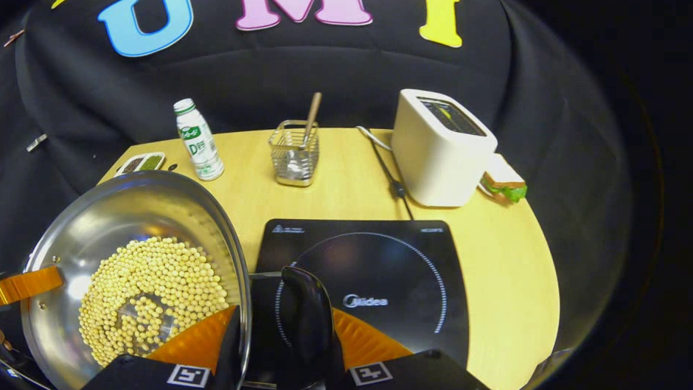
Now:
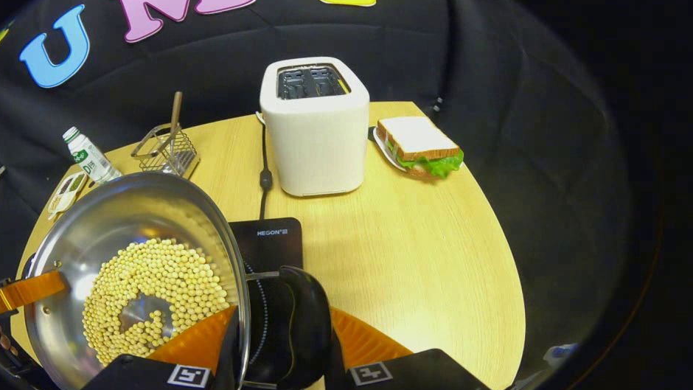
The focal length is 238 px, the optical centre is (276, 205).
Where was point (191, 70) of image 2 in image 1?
[296, 72]
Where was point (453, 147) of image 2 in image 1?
[521, 181]
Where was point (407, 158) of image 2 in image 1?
[495, 186]
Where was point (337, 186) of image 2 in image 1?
[453, 202]
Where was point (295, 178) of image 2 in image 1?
[427, 191]
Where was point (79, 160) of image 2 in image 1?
[189, 137]
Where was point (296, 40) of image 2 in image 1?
[397, 67]
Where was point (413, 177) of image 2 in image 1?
[494, 200]
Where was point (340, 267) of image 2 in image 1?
[463, 261]
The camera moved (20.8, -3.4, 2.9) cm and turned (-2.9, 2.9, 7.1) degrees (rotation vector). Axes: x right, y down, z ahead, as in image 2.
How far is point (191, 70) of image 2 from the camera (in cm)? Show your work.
Match in image 1: (296, 72)
Lens distortion: too large to triangulate
Depth by eye ≈ 51.8 cm
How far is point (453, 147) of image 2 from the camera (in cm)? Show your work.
Match in image 1: (521, 181)
Lens distortion: too large to triangulate
Depth by eye ≈ 26.6 cm
